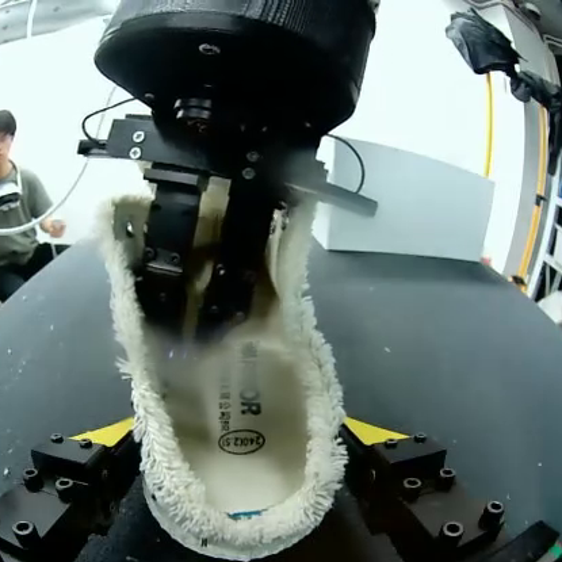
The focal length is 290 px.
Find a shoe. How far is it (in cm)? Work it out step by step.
Position in the image: (240, 447)
Opposite edges: (132, 386), (332, 356)
Apparent size = sqrt((332 - 132)**2 + (386 - 356)**2) = 202 px
Physical size ~ 7.3 cm
Depth = focal length * physical size / apparent size = 290 * 7.3 / 202 = 10.5 cm
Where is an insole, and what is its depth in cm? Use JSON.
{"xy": [243, 406], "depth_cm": 11.0}
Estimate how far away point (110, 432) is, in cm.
8.9
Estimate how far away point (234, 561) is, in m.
0.078
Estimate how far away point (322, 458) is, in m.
0.081
